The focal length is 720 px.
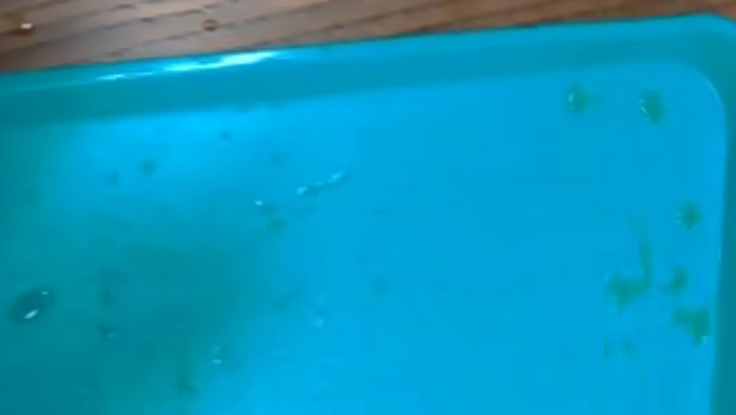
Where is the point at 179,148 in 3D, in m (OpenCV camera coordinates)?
(-0.059, -0.018, 0.216)

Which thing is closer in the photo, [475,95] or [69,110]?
[69,110]

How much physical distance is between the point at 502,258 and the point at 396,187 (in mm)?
51

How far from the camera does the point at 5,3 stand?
192mm

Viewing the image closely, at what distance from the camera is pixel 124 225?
213mm

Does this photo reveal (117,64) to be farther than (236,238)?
No

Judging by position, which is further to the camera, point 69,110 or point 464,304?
point 464,304

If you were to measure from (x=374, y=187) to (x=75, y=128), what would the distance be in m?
0.099

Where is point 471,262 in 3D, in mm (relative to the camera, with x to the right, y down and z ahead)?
(36, 20, 266)

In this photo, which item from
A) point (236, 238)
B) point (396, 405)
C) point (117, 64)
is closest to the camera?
point (117, 64)

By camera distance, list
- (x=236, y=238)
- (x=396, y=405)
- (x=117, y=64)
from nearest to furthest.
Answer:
(x=117, y=64)
(x=236, y=238)
(x=396, y=405)

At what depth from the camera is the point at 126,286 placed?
215 millimetres

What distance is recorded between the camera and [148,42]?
0.210 metres

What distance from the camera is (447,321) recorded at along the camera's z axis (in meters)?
0.265

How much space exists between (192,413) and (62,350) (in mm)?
49

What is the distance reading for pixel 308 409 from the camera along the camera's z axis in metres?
0.248

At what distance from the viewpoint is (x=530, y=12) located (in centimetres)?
26.2

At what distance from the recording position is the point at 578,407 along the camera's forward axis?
29.7 centimetres

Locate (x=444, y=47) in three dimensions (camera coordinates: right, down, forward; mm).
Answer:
(23, -51, 235)

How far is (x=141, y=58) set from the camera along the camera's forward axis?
0.690 ft

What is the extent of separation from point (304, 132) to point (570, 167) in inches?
4.10

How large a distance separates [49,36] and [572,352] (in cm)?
22.2

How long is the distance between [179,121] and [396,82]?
0.073 meters
